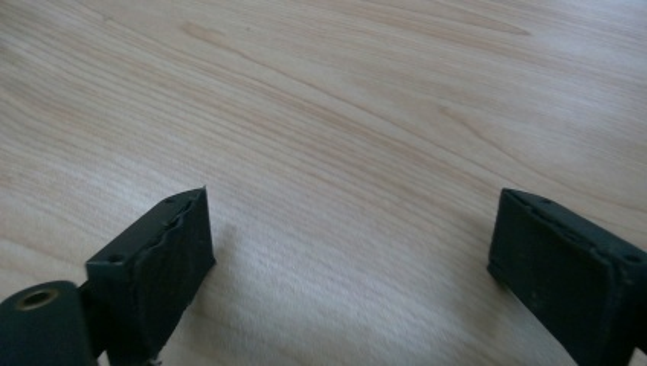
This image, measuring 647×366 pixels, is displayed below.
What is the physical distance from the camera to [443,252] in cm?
10.7

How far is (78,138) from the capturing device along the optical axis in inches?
4.93

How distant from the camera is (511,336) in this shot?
96mm

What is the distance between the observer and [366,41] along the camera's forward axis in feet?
0.487

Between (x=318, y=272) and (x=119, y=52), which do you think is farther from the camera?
(x=119, y=52)

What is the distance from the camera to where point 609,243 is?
0.063m

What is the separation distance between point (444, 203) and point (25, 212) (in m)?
0.144

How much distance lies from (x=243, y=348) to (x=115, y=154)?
0.276 feet

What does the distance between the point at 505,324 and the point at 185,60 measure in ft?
0.508

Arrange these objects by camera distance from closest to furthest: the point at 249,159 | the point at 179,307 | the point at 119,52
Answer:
the point at 179,307, the point at 249,159, the point at 119,52

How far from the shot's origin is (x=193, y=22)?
0.500 feet

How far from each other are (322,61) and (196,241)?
96mm

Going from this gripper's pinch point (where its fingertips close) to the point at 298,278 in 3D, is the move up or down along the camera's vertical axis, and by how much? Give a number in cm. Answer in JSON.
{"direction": "down", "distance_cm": 2.1}

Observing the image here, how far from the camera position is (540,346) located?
9.5 cm

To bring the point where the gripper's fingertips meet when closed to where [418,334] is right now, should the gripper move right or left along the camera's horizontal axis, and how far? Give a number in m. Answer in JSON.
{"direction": "right", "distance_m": 0.019}

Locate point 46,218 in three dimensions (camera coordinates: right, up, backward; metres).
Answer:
(-0.094, -0.012, -0.112)

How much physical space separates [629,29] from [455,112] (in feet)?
0.337

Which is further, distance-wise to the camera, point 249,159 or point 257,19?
point 257,19

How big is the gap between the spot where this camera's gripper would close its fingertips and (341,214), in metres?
0.003

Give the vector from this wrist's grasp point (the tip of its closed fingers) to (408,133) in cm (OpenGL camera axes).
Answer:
(2.4, 2.8, -1.5)

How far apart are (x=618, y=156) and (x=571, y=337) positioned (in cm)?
9.3

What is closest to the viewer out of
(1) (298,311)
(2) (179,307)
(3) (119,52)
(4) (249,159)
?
(2) (179,307)

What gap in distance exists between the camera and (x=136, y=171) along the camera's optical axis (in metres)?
0.119

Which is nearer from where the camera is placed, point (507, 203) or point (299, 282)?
point (507, 203)

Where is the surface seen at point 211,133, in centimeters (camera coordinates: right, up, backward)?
(-4.2, 1.9, -12.6)

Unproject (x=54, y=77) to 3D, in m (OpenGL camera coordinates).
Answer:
(-0.112, 0.045, -0.138)

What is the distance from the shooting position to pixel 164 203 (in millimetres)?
79
